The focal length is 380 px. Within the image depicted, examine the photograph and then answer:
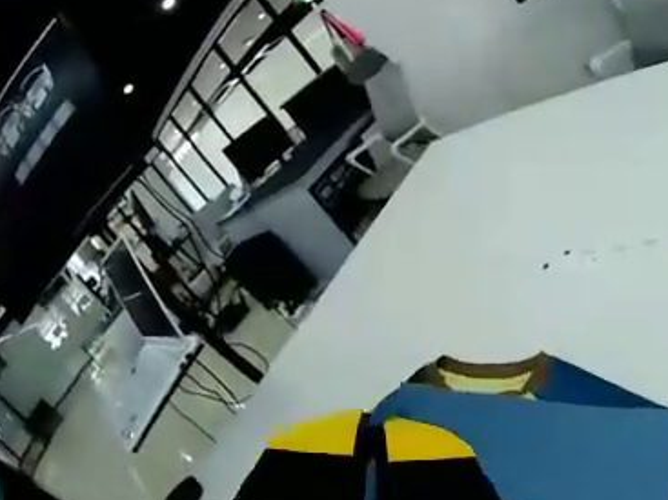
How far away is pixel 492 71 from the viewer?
7.383 ft

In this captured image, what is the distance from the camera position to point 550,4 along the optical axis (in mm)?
1738

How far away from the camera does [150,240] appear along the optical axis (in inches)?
117.98

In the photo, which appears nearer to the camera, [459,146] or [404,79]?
[459,146]

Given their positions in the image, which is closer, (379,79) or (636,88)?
(636,88)

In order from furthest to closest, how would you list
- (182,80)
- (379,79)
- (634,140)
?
(182,80) → (379,79) → (634,140)

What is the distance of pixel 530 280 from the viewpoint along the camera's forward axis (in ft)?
1.450

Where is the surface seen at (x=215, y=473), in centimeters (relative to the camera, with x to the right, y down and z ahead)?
(-20.5, 37.5, 54.6)

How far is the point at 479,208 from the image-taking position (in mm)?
658

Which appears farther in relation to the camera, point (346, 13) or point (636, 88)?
point (346, 13)

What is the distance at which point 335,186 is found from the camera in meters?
2.334

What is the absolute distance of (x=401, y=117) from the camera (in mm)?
2078

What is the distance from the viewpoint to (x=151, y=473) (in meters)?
2.347

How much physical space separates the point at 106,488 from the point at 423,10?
4.646 metres

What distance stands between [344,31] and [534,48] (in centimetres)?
127.4

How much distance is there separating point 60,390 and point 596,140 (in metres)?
5.994

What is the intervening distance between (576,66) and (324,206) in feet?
6.170

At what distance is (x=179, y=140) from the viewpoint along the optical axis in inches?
220.12

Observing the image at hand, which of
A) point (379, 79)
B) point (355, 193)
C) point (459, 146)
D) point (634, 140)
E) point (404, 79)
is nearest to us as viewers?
point (634, 140)

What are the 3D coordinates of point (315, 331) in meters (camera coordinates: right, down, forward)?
(-0.035, 0.153, 0.707)

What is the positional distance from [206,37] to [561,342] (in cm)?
463.7

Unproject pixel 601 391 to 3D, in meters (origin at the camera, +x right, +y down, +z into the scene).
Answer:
(0.235, 0.130, 0.265)

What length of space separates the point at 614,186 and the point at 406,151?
62.54 inches
